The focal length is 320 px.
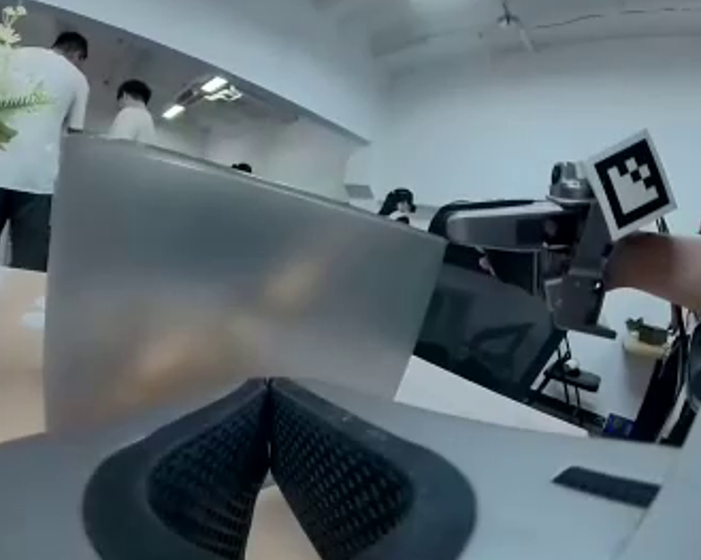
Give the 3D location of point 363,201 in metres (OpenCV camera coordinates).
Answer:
(0.194, -1.053, 4.313)

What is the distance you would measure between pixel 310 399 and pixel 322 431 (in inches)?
0.54

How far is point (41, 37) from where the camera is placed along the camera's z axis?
1.678 metres

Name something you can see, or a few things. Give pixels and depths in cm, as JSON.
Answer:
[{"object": "container", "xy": [220, 288], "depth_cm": 16.2}]

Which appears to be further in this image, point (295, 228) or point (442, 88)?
point (442, 88)

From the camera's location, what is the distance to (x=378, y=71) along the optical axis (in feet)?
12.809

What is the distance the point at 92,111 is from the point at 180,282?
4431 millimetres

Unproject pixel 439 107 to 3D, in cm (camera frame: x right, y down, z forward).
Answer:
(117.8, -205.0, 365.7)

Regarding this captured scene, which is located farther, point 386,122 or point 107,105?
point 386,122

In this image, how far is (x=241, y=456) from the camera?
9.3 centimetres

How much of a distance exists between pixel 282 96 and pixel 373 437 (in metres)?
3.782

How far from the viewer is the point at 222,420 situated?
0.274ft

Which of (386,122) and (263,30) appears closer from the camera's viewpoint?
(263,30)

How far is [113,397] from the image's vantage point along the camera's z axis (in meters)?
0.144

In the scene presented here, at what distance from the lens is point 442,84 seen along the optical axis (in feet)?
11.884

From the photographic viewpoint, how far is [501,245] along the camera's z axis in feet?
0.862

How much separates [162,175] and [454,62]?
14.720 feet

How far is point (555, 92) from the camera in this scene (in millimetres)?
2907
